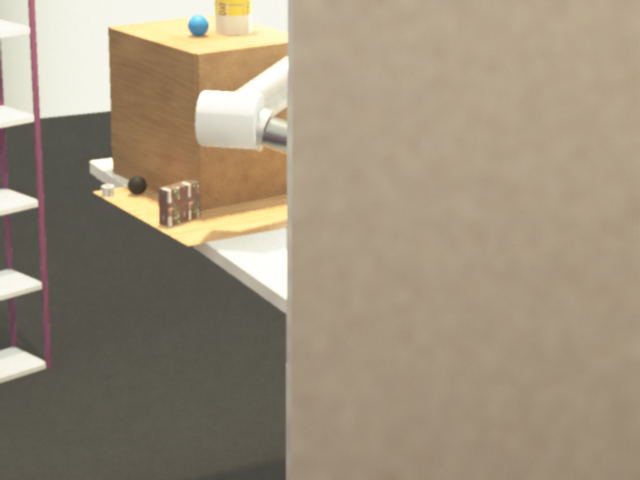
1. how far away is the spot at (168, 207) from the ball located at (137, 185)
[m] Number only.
0.22
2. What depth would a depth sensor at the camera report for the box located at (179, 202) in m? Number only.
3.07
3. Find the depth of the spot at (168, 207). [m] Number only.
3.05
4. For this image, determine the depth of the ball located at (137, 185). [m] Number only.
3.24
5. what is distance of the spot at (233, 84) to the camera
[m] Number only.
3.13
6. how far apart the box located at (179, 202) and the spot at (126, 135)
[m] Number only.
0.35
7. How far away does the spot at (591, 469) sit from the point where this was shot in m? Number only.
3.07
